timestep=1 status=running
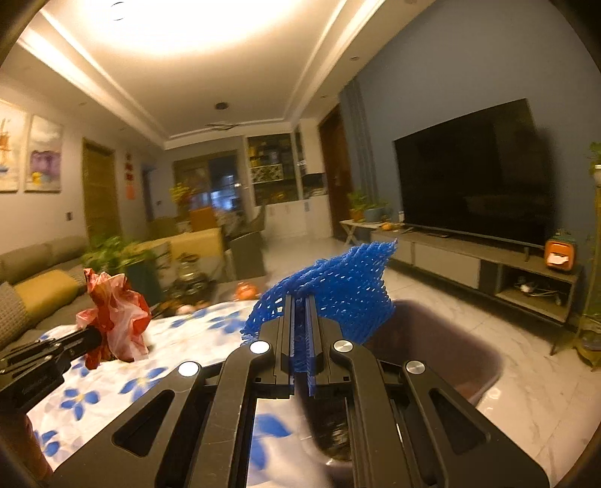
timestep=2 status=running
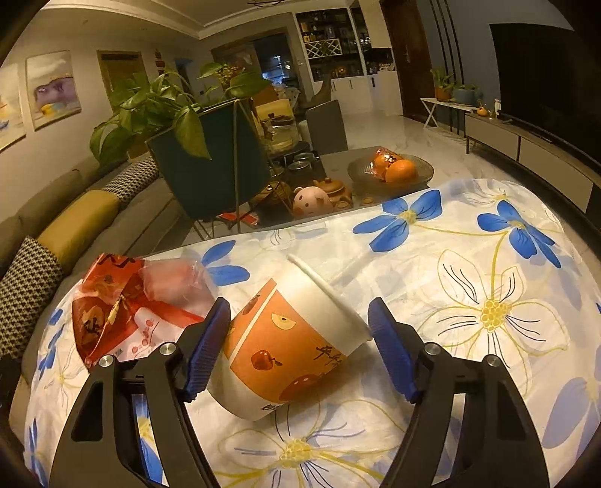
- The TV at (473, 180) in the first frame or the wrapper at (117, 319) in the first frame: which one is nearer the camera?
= wrapper
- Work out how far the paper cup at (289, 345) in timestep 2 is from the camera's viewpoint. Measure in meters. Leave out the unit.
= 0.09
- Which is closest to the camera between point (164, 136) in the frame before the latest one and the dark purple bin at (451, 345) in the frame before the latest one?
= dark purple bin at (451, 345) in the frame before the latest one
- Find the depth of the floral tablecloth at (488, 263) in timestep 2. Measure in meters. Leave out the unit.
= 0.13
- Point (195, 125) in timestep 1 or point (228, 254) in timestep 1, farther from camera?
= point (195, 125) in timestep 1
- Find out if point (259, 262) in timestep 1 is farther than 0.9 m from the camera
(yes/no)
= Yes.
